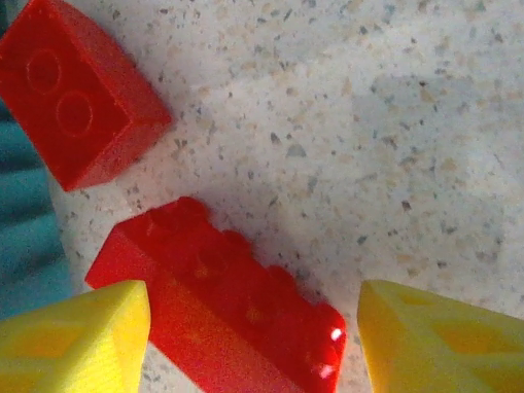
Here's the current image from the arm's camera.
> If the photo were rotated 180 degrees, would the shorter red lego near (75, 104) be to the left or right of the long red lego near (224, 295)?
right
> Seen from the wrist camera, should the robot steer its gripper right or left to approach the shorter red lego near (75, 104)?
left
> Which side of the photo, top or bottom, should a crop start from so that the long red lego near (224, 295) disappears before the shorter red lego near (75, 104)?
bottom
